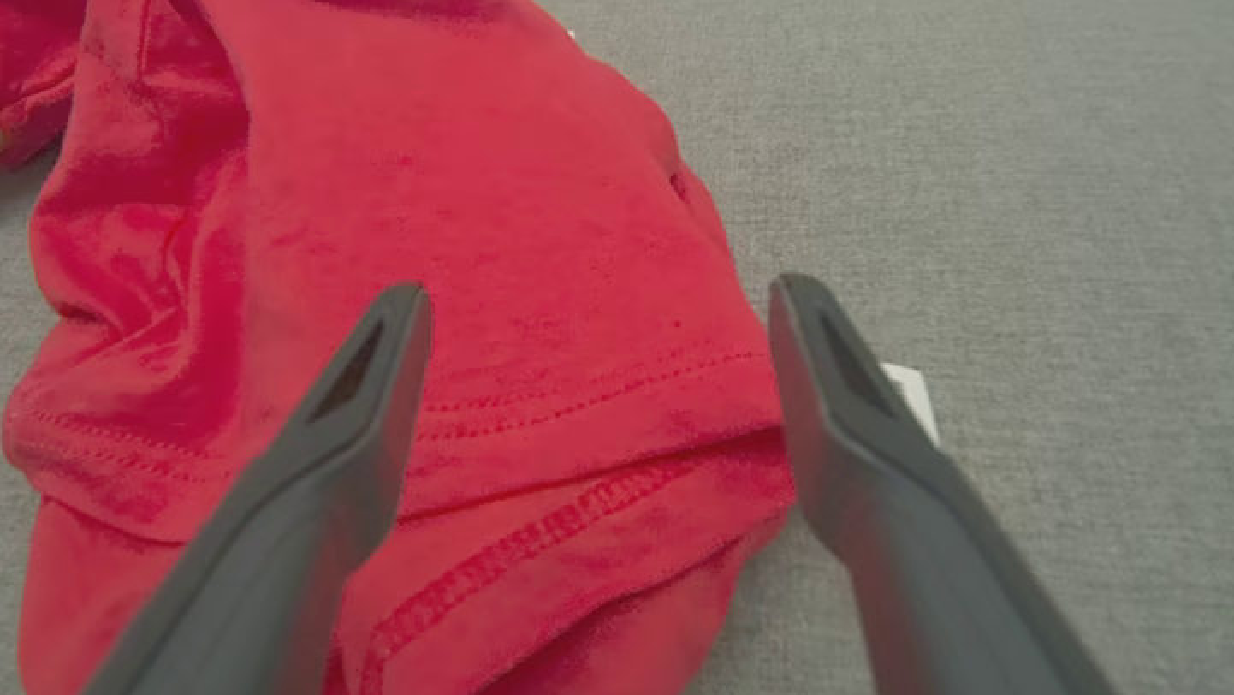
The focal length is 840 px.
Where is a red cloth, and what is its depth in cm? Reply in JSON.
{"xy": [341, 125], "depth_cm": 17.4}
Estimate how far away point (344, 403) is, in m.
0.09
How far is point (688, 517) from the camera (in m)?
0.13
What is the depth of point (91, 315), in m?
0.19
